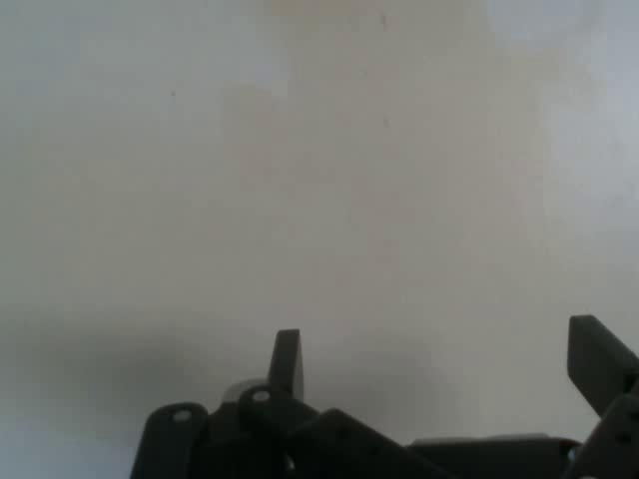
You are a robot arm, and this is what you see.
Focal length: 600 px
**What is the direct line distance between pixel (57, 183) and pixel (316, 141)?
[A] 5.4 in
[B] 9.5 in**
A

**Tell me the distance from the camera to pixel (552, 177).
[A] 11.8 in
[B] 5.7 in**
A

**Estimate how far from the lens pixel (57, 183) is.
[A] 7.6 in
[B] 12.6 in**
B

